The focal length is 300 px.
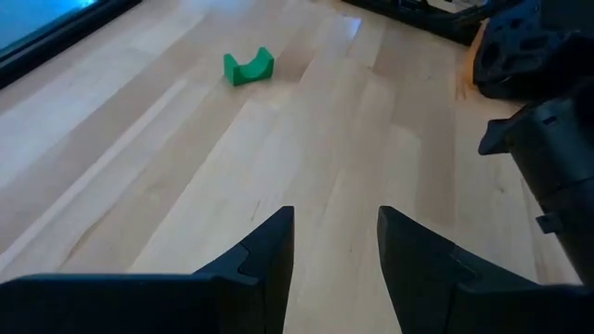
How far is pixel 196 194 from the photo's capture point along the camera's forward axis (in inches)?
11.92

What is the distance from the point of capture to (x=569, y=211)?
6.68 inches

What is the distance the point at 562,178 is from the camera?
17.2 cm

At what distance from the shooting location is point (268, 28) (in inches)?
19.66

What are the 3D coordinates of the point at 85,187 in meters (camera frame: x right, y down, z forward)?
(-0.205, 0.017, 0.286)

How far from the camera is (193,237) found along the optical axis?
0.277 meters

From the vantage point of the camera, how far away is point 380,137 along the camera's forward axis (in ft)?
1.298

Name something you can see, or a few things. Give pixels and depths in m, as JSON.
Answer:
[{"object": "green arch", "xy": [249, 66], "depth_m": 0.417}]

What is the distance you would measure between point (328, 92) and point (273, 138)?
124 mm

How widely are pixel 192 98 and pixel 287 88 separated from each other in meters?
0.127

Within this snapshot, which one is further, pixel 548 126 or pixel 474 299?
pixel 548 126

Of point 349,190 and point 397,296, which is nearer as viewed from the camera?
point 397,296

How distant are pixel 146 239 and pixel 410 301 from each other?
0.836 feet

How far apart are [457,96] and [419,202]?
23.8 cm

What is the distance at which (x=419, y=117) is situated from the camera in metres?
0.436

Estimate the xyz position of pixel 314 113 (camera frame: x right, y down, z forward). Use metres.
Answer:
(0.019, -0.075, 0.400)

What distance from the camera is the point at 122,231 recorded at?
269mm

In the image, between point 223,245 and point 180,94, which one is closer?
point 223,245
